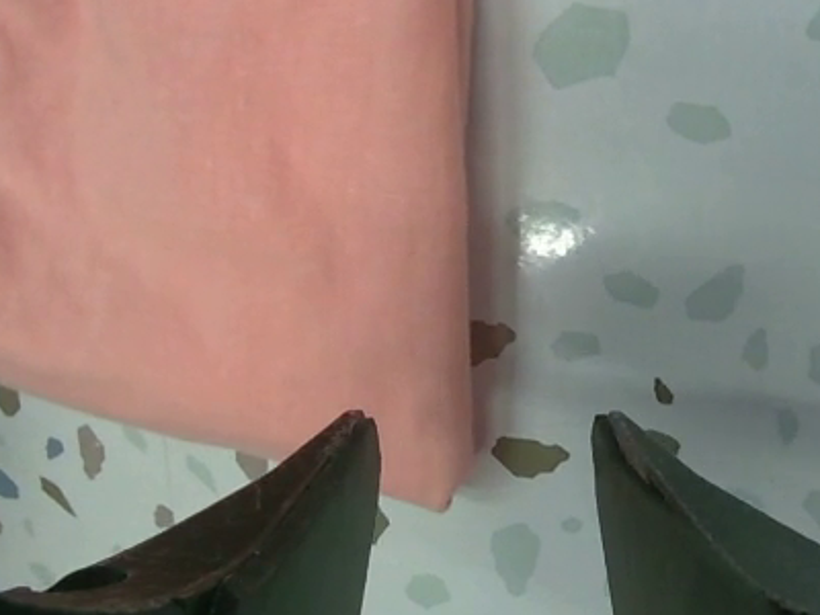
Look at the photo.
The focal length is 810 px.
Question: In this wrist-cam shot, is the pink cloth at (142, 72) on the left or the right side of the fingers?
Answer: left

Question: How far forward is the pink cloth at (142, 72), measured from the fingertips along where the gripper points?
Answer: about 3.3 in

